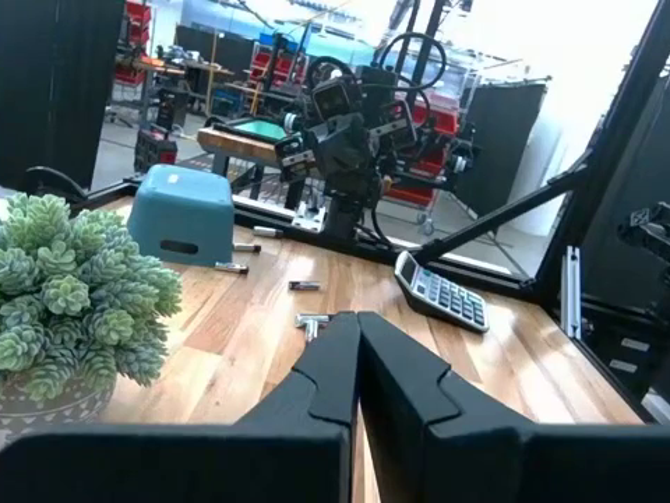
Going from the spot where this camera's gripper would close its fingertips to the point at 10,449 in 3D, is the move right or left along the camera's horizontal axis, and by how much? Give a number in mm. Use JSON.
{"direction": "left", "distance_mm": 32}

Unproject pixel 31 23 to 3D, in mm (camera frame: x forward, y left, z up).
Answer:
(2505, 1732, 1302)

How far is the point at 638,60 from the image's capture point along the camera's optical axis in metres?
0.667

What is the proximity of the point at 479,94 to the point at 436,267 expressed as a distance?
474.6 centimetres

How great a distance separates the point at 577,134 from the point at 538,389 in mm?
4403

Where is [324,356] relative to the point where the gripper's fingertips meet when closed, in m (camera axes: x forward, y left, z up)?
(-0.030, 0.008, 0.002)

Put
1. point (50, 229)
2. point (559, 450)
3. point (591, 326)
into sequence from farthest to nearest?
1. point (591, 326)
2. point (50, 229)
3. point (559, 450)

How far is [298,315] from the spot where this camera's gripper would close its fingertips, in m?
0.399

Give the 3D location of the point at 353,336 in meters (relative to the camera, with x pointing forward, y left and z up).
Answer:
(0.089, -0.004, -0.017)

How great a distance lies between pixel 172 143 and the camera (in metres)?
4.168

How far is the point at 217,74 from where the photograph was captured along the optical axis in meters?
4.761

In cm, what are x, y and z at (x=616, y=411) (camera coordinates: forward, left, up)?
(50.1, -30.9, -17.6)

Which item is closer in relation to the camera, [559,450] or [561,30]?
[559,450]

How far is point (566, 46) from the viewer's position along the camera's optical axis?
4195 millimetres

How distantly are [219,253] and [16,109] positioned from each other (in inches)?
114.42

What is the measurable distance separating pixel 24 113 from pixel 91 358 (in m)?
3.163

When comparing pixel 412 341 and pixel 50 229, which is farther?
pixel 50 229

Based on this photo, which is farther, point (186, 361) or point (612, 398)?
point (612, 398)

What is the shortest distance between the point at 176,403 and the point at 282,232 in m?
0.454

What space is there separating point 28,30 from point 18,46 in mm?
119

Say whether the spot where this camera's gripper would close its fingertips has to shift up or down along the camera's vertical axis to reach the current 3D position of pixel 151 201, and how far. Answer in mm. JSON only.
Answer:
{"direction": "up", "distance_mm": 80}

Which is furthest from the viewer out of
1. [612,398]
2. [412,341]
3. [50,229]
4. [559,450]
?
[612,398]

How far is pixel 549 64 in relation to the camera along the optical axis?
4331mm

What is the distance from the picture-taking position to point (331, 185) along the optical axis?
735 millimetres

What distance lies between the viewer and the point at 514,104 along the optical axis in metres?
4.577

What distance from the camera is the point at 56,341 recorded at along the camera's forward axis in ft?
0.725

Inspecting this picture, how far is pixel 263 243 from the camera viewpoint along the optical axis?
710 mm
